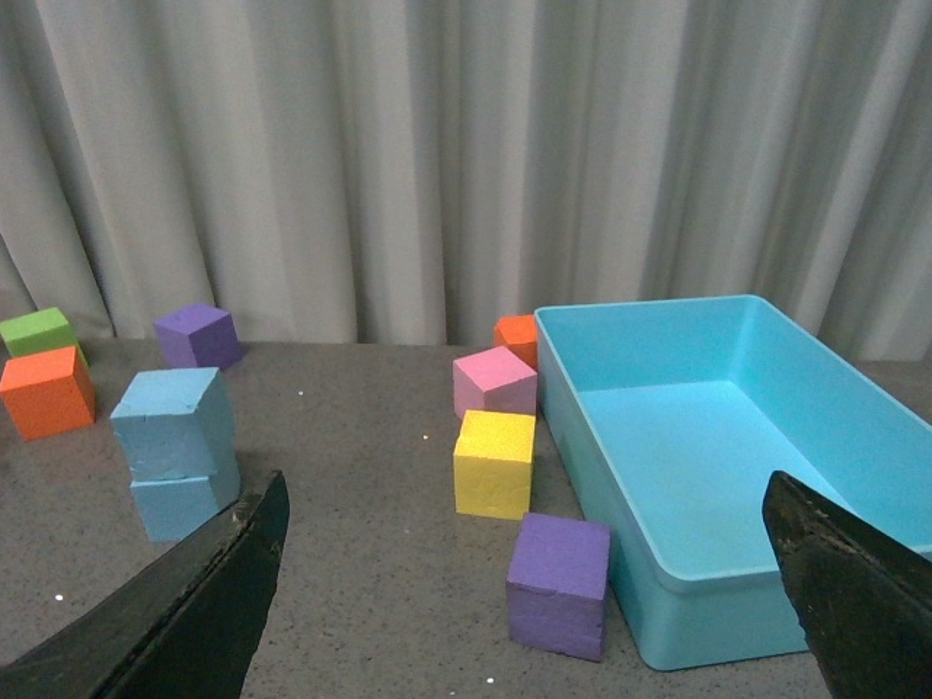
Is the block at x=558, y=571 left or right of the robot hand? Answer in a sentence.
In this image, the block at x=558, y=571 sits on the gripper's right.

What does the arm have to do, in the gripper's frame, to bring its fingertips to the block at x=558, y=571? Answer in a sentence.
The gripper should go 47 mm to the right, 220 mm down and 164 mm forward.

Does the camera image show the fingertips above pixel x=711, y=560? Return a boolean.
True.

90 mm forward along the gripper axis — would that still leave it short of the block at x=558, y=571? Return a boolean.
True

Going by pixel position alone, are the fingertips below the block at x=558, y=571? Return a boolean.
False.

